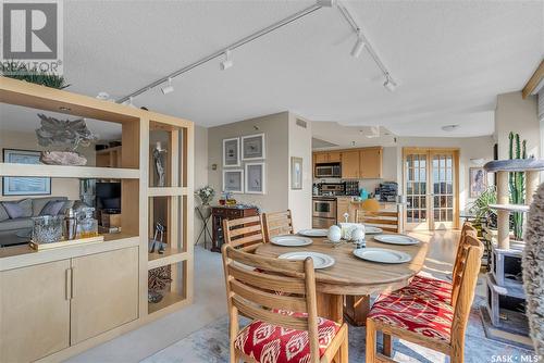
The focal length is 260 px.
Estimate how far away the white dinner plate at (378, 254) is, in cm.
164.2
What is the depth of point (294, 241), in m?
2.057
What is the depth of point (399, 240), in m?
2.066
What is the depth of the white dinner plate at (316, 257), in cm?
161.1
